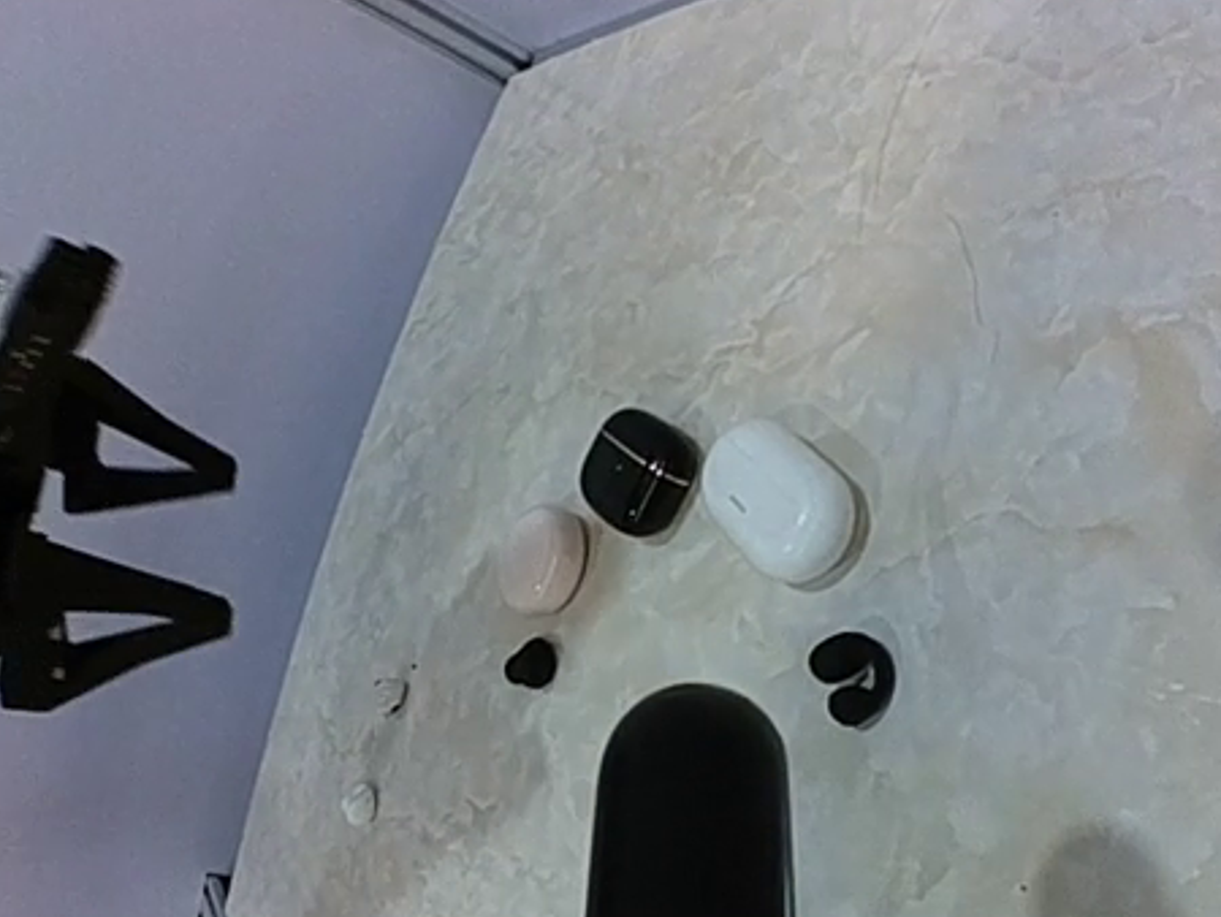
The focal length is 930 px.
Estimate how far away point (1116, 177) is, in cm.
24.7
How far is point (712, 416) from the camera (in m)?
0.359
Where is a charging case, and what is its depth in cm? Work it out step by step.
Position in the image: (777, 497)
Edge pixels: (735, 544), (820, 460)
Size in pixels = sqrt((820 - 735)^2 + (544 - 460)^2) = 120 px
Physical size: about 3.9 cm
Depth = focal length * physical size / size in pixels = 930 * 3.9 / 120 = 30.2 cm
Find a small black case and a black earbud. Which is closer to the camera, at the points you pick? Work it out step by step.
Small black case: at (638, 467), depth: about 34.7 cm
Black earbud: at (850, 660), depth: about 26.6 cm
Depths: 26.6 < 34.7
Answer: black earbud
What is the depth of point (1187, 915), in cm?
17.9
